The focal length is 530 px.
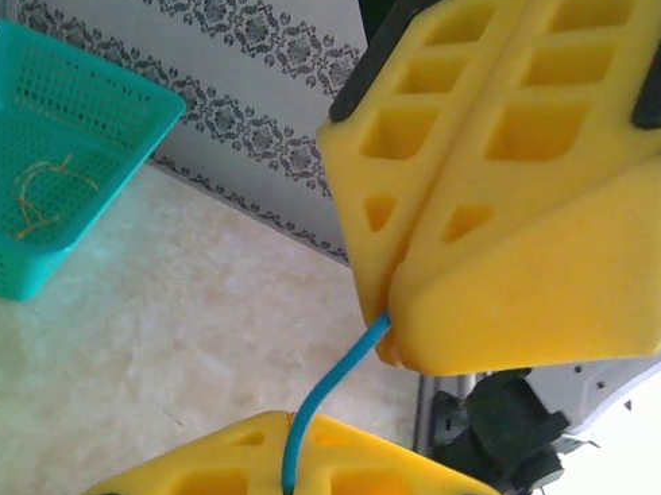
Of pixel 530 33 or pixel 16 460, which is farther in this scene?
pixel 16 460

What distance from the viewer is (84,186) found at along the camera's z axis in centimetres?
60.4

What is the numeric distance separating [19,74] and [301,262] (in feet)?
1.420

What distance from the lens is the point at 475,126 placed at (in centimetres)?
7.3

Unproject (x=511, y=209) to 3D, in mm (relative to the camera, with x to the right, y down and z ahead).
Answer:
(21, -4, 63)

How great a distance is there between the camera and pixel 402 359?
0.069m

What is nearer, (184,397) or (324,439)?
(324,439)

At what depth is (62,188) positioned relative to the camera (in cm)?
58.7

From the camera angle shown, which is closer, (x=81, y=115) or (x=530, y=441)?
(x=530, y=441)

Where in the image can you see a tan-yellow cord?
(26, 204)

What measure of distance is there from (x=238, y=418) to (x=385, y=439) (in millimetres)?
153

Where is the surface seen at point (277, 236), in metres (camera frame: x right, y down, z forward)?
(-0.072, -0.014, 0.705)

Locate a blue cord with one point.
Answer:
(323, 386)

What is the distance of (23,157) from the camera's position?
1.962 ft

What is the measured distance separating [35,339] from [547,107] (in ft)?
1.574

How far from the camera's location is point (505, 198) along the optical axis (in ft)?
0.212

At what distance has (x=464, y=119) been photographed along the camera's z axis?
0.076 metres

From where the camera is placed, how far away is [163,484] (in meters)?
0.065

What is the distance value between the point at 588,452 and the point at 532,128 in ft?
2.264
